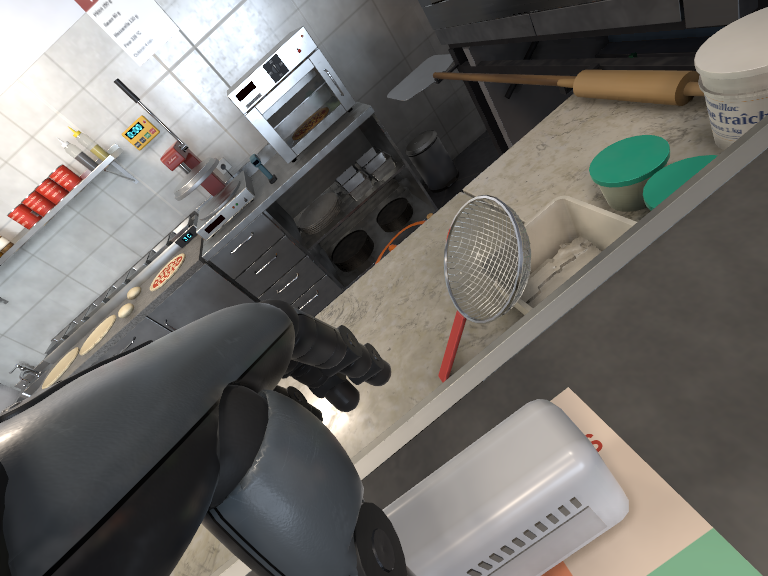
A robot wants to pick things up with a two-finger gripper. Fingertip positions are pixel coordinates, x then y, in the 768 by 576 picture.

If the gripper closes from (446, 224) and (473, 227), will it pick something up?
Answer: No

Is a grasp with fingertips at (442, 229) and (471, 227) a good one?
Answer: No

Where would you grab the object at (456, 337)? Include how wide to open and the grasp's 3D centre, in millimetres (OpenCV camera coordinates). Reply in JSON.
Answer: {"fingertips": [[447, 304], [474, 308]], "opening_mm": 50, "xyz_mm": [117, 28, 584]}

